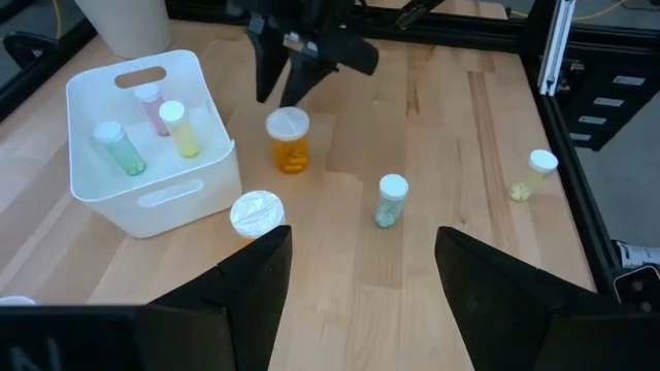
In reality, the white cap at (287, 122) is 1.8 inches wide.
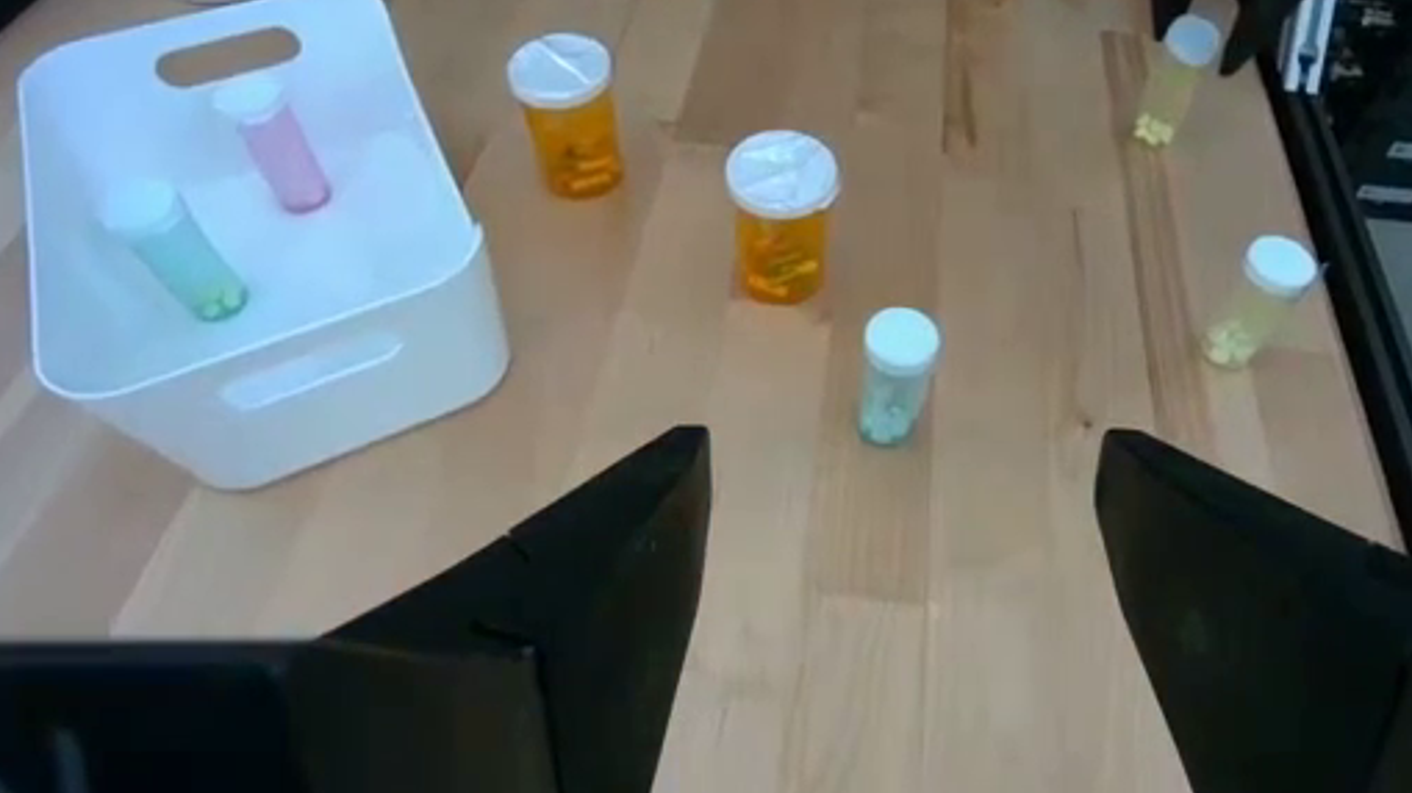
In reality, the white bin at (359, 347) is 6.6 inches wide.
